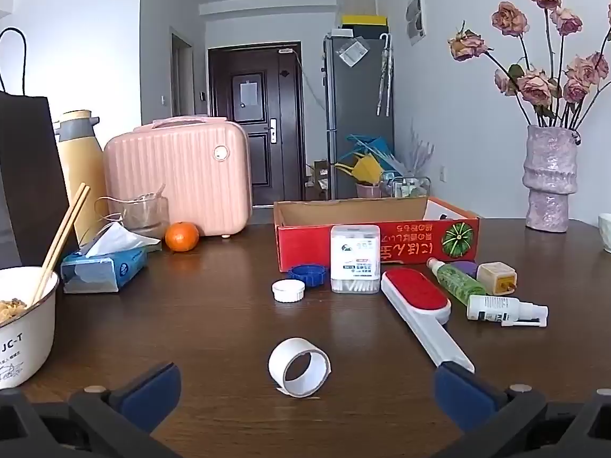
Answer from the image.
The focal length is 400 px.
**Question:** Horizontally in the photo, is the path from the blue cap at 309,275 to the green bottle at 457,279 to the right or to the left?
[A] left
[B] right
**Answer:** [B]

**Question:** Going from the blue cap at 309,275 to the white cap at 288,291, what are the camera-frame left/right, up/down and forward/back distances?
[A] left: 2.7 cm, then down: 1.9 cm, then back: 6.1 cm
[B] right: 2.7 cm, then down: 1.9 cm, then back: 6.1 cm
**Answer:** [A]

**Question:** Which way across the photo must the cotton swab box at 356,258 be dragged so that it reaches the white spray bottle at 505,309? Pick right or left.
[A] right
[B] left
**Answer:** [A]

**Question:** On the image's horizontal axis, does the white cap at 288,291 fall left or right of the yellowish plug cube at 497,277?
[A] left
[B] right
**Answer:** [A]

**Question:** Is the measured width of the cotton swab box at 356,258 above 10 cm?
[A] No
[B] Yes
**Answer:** [A]

